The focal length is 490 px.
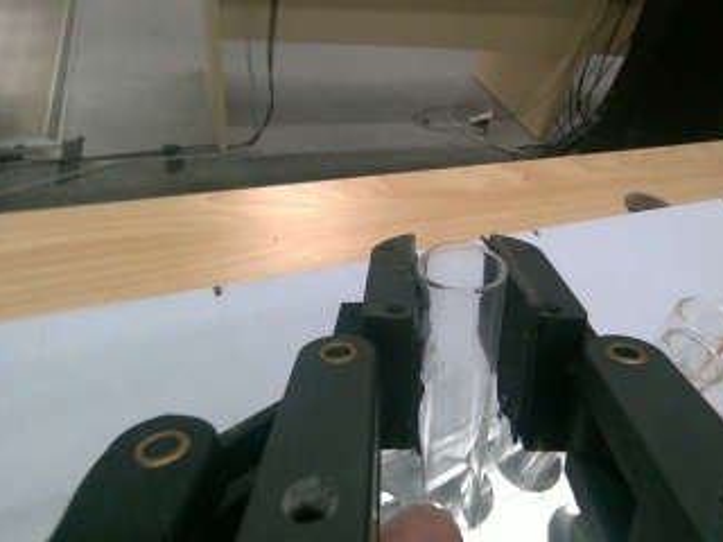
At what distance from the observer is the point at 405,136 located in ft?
5.67

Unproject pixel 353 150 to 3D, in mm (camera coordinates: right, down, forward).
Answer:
(-22, -397, 1621)

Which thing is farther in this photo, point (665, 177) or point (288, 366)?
point (665, 177)

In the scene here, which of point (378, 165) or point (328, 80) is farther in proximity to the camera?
point (328, 80)

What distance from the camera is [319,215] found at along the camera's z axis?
0.33 metres

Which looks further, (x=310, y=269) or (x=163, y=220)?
(x=163, y=220)

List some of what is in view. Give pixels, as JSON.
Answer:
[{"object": "clear glass tube", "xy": [459, 362]}]

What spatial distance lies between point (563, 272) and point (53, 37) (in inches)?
88.08

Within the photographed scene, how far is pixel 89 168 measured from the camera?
1.39m

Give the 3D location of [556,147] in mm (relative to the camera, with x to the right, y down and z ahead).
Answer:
(615, -387, 1491)

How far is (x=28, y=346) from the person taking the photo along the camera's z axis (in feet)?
0.72

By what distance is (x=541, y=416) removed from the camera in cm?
8.2

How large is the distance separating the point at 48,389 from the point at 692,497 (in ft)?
0.74

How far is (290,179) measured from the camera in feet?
4.82

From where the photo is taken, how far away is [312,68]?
2.03 m

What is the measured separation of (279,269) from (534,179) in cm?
23.4

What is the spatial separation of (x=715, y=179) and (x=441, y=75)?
1.89m

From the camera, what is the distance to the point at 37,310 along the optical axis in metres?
0.26
